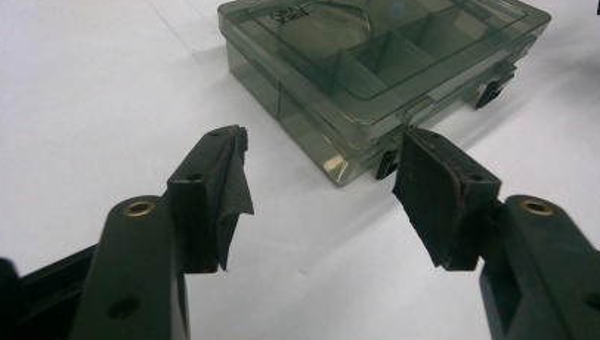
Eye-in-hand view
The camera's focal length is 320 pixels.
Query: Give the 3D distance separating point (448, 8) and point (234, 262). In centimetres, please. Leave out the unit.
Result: 25.1
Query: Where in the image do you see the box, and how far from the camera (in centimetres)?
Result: (376, 70), 21.2 cm
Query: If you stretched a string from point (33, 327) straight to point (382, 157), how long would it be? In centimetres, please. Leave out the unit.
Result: 17.0
